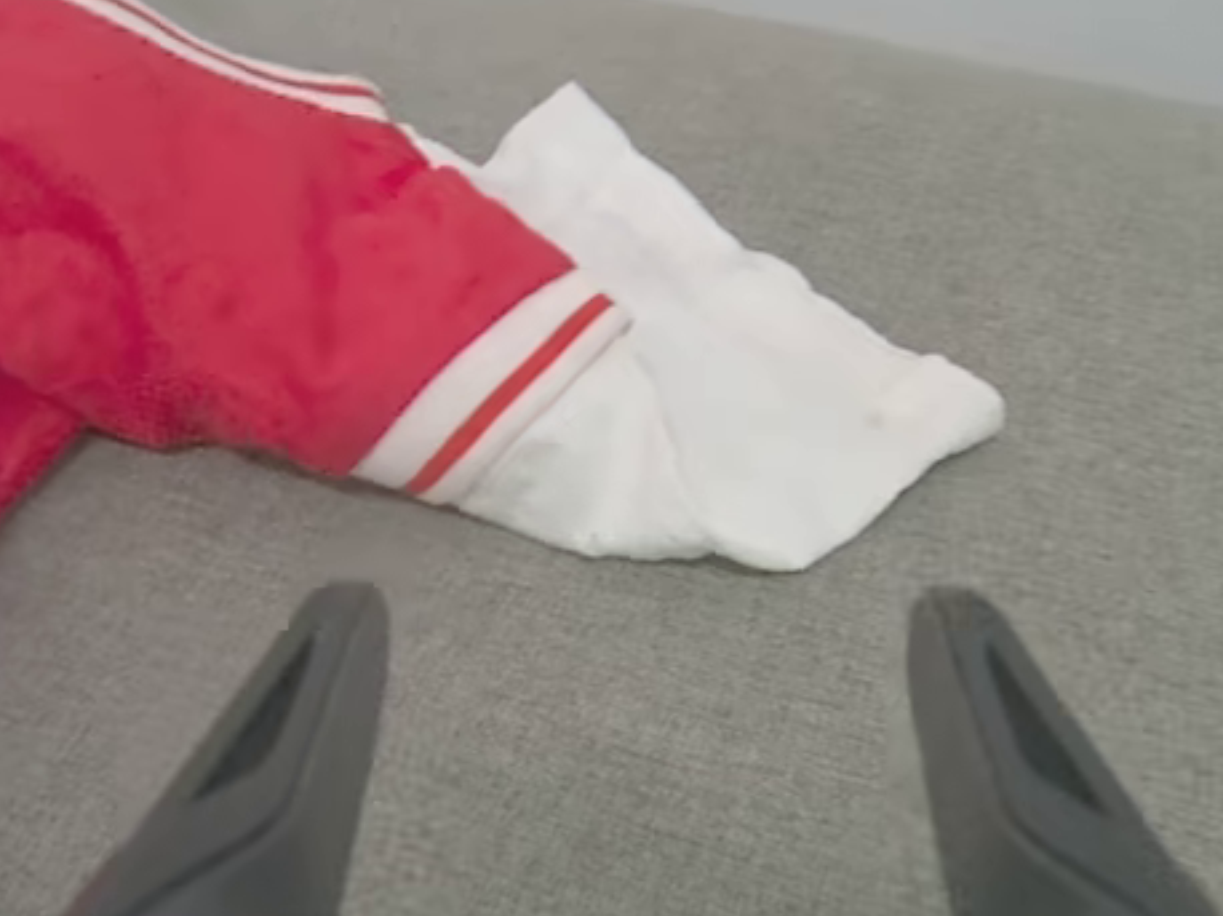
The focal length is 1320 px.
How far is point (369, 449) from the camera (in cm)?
24.0
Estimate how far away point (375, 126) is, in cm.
26.3
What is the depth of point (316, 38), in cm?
37.6
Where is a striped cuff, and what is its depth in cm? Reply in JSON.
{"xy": [540, 345], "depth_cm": 23.7}
